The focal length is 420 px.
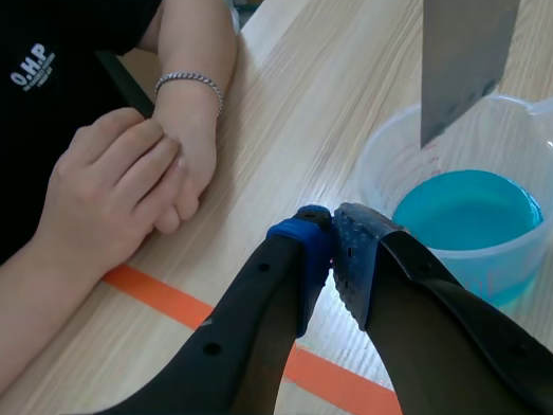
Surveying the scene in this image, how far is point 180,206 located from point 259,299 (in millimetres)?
261

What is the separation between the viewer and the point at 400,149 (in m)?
0.220

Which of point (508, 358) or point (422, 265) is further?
point (422, 265)

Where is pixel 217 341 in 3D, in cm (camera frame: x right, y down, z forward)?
(-1.0, 2.2, 6.9)

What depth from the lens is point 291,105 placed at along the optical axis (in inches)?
15.28

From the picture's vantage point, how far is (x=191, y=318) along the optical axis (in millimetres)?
296

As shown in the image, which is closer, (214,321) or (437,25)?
(214,321)

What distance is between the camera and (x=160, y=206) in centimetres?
30.7

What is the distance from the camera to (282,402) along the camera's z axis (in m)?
0.238

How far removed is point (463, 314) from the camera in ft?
0.232

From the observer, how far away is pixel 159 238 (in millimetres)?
357

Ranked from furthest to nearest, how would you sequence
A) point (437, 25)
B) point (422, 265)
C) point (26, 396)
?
point (26, 396) → point (437, 25) → point (422, 265)

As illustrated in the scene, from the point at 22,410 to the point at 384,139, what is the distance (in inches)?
12.50

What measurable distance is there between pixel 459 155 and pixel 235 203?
18.1 centimetres

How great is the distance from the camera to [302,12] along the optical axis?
0.476 metres

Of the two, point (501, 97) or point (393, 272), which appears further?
point (501, 97)

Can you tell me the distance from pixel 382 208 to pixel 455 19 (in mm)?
119

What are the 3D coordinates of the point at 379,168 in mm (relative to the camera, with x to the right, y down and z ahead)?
(53, -20, 214)

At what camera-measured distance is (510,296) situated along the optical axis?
0.203m

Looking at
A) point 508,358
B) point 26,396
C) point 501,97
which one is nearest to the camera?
point 508,358

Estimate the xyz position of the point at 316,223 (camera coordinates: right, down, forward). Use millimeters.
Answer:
(11, 4, 110)

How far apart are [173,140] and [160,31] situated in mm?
202

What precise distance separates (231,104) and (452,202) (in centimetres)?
26.1
